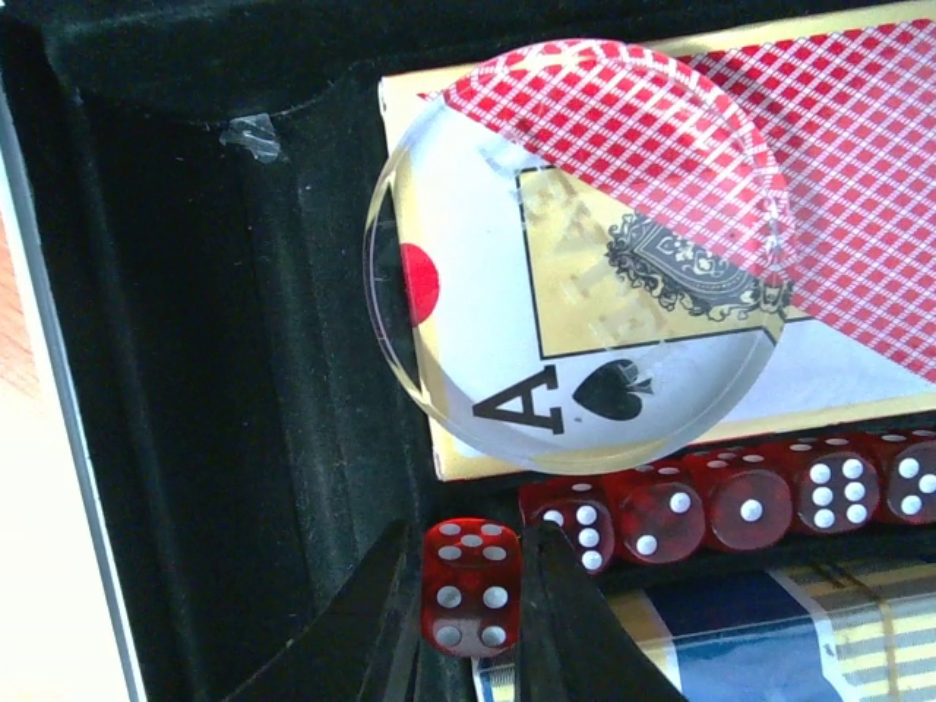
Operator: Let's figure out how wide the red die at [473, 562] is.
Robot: 12 mm
